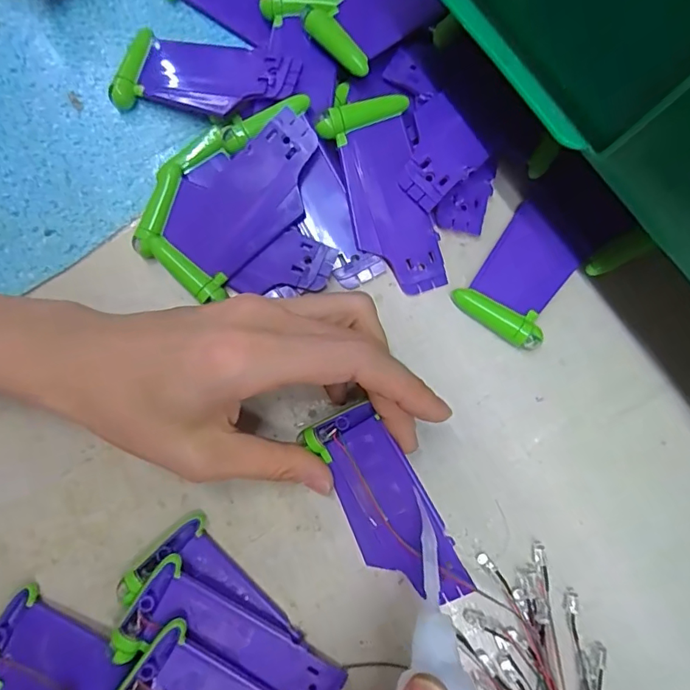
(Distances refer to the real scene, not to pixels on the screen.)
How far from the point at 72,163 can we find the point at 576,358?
10.32 inches

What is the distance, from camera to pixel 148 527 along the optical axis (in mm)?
219

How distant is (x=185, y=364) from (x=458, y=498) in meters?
0.133

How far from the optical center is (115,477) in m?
0.224

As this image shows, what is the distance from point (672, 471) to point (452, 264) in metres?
0.136

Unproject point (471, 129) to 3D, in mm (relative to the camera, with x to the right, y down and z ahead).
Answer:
(59, -101, 229)

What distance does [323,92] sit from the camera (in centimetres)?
23.7

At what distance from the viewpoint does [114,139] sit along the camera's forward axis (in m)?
0.248

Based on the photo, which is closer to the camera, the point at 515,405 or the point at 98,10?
the point at 515,405

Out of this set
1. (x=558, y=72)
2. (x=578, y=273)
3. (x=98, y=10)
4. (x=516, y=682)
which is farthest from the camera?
(x=98, y=10)

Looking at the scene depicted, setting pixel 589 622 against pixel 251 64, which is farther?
pixel 251 64

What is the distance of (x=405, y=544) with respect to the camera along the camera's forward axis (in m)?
0.210

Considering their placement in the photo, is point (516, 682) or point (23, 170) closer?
point (516, 682)

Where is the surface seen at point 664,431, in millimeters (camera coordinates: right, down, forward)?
(147, 40, 225)

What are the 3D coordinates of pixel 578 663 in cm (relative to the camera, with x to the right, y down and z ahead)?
(9.8, 13.3, 20.6)

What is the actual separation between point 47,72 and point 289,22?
0.127m

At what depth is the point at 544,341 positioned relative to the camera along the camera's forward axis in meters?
0.229

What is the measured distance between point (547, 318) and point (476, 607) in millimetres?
133

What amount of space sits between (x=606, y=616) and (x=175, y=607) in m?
0.182

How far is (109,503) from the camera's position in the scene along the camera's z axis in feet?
0.728

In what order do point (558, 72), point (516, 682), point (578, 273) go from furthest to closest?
1. point (578, 273)
2. point (516, 682)
3. point (558, 72)

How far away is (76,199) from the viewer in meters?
0.242

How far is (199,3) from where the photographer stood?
253 mm
